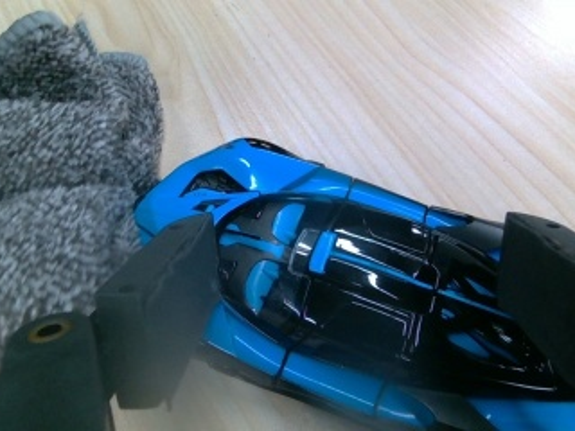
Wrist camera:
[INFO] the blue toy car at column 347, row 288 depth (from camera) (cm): 9.8
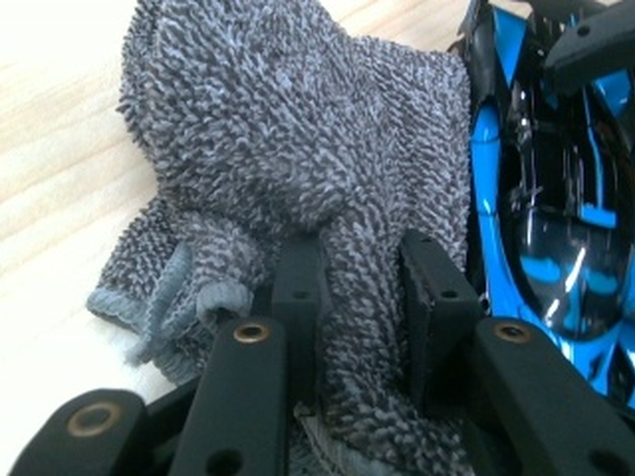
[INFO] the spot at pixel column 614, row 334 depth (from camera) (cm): 11.7
